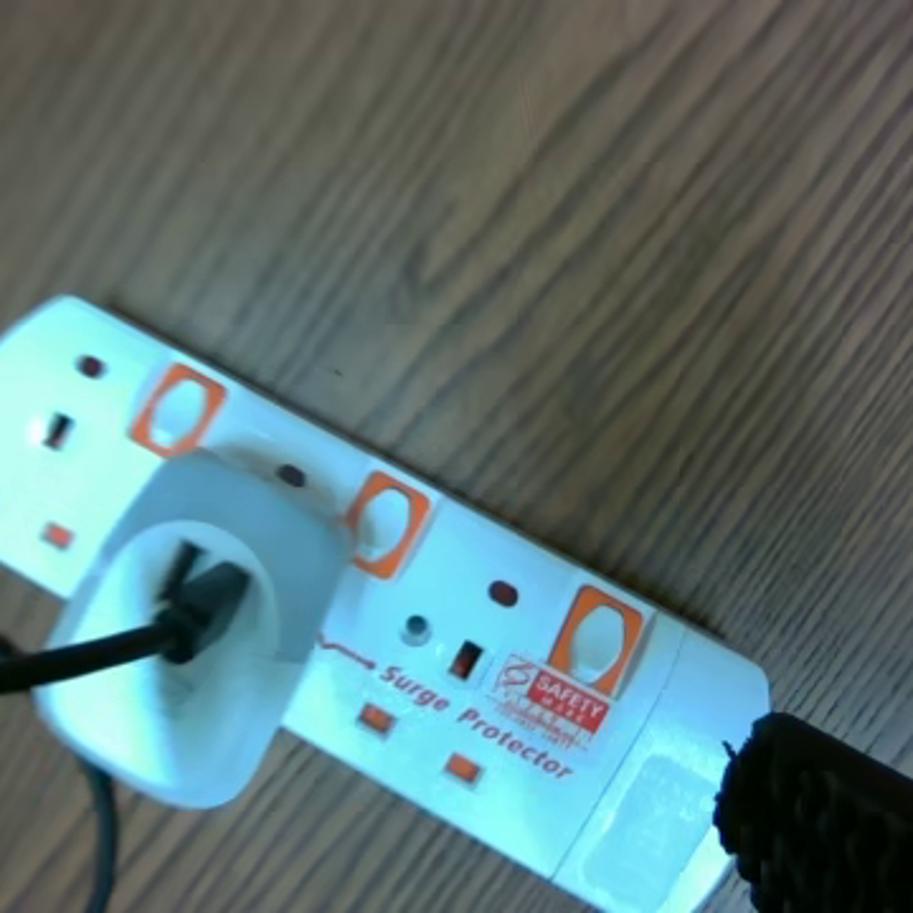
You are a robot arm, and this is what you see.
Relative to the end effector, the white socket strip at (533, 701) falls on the right.
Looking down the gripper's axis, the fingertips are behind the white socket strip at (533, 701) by 2.8 in.
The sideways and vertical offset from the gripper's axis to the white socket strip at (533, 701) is 1.6 in to the right and 2.1 in down.
